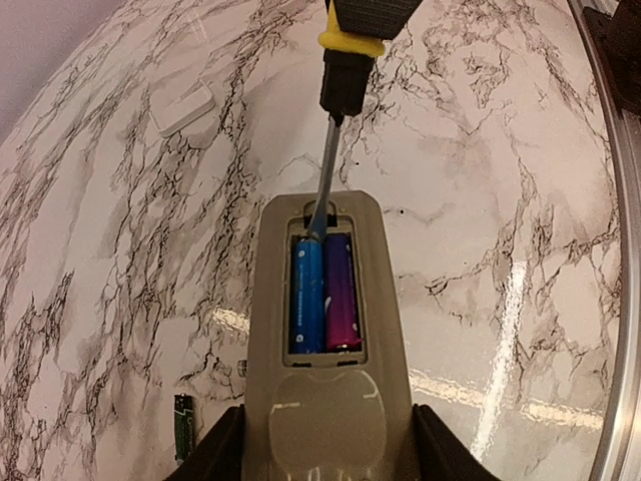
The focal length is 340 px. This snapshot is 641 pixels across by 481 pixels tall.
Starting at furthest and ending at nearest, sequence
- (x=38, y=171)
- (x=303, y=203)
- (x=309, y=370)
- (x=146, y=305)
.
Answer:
(x=38, y=171)
(x=146, y=305)
(x=303, y=203)
(x=309, y=370)

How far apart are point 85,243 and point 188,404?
0.16m

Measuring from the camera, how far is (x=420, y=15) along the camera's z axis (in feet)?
0.92

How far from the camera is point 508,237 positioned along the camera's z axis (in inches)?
7.33

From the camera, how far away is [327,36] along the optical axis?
0.08m

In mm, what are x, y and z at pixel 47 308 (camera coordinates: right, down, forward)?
(-226, 49, 207)

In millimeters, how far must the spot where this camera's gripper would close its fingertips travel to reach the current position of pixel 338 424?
17

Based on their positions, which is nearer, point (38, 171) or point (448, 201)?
point (448, 201)

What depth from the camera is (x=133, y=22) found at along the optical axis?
1.206ft

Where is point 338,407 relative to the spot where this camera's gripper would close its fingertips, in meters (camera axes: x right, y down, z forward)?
(0.002, -0.012, -0.012)

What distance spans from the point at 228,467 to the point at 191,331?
0.13 m

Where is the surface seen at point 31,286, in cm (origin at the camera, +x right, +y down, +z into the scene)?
(-25.8, 3.4, 21.7)

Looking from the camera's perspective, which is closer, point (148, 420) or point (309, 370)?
point (309, 370)

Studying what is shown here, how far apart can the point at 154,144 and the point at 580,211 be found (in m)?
0.33

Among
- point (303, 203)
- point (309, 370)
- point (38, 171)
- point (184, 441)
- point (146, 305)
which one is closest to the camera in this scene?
point (309, 370)

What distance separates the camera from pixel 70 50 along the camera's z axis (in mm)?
383

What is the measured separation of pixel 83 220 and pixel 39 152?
0.17 m

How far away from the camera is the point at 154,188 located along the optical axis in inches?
9.16

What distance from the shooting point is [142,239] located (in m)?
0.22

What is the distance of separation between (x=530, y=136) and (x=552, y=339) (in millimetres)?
146

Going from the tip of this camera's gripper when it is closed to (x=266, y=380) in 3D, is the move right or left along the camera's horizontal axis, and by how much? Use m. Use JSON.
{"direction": "left", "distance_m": 0.018}

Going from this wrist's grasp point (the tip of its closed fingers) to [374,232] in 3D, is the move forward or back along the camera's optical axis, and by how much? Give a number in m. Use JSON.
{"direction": "forward", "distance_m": 0.028}

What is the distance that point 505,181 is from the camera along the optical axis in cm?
20.0

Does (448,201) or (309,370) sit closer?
(309,370)

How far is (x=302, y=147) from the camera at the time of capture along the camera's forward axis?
0.748 ft

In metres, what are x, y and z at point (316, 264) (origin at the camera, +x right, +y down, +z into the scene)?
(-0.003, 0.005, 0.111)

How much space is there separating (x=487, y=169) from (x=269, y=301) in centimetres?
17.5
